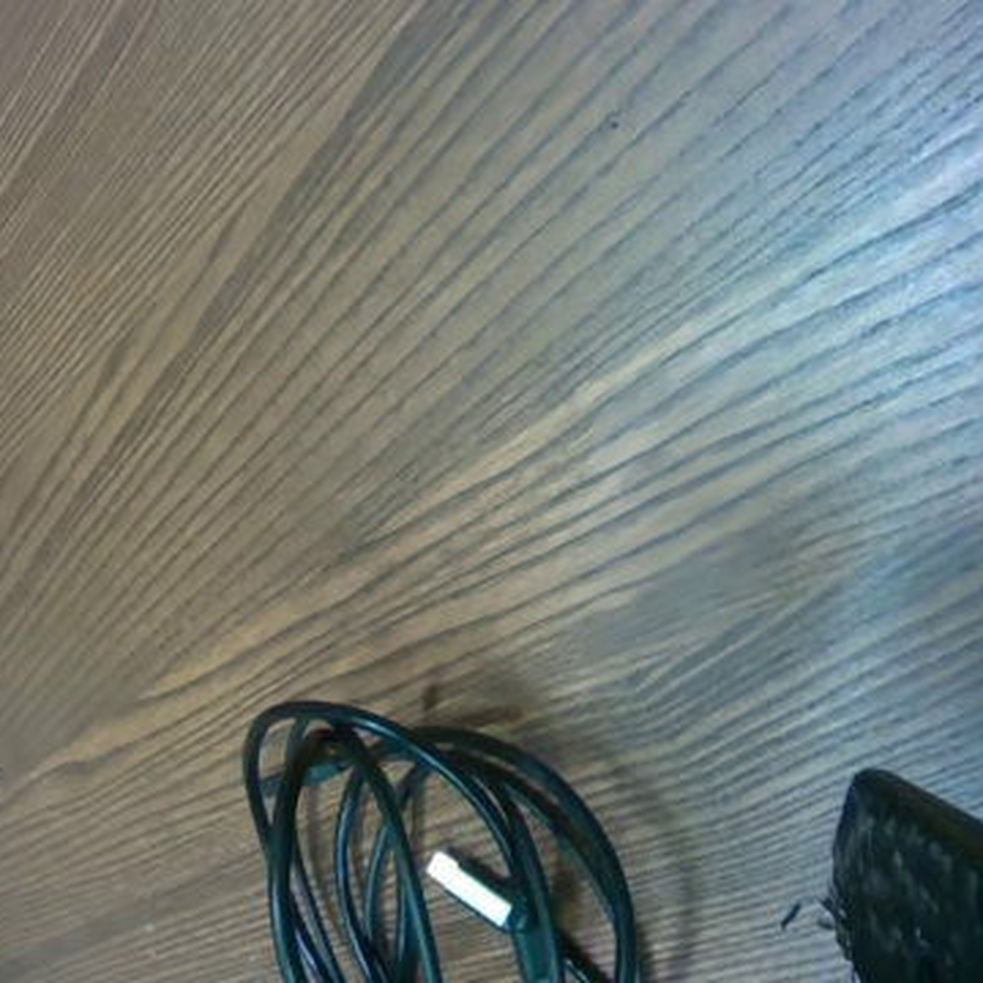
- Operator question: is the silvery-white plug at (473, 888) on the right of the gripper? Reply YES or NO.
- YES.
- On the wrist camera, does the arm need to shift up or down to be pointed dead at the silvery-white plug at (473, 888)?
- Down.
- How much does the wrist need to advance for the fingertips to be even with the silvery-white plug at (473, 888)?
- 12.1 cm.
